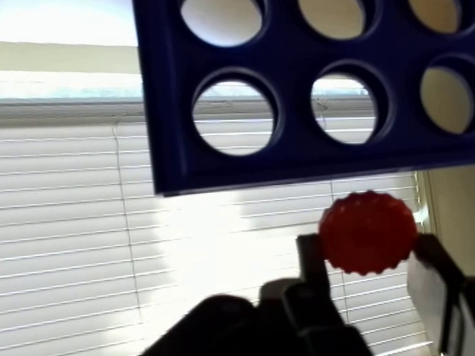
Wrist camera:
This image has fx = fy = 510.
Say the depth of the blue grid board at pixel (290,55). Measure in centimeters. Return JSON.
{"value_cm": 16.1}
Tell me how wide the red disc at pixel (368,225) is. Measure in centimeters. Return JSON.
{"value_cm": 2.9}
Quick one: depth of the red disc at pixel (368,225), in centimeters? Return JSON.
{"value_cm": 15.3}
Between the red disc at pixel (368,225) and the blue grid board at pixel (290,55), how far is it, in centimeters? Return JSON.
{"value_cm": 5.8}
